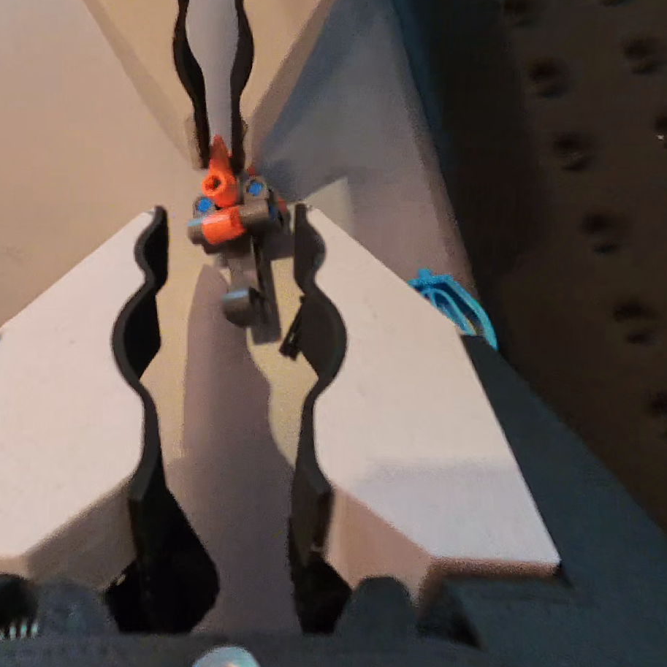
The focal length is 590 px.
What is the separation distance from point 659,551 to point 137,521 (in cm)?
5.8

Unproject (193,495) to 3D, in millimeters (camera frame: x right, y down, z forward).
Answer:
(-41, 44, 165)

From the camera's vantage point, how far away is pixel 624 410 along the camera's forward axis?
146 millimetres

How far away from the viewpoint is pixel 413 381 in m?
0.089

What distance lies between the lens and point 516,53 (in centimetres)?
16.1

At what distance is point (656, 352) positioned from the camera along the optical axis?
147 mm

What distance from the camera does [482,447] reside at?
0.266ft

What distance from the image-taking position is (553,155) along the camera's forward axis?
156 millimetres

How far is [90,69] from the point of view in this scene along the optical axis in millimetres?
189

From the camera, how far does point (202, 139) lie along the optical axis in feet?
0.473

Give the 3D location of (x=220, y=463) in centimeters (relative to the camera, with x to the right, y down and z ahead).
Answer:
(-3.3, 3.6, 16.6)

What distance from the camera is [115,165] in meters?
0.182

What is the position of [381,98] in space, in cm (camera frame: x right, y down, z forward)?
(1.3, -7.4, 18.2)
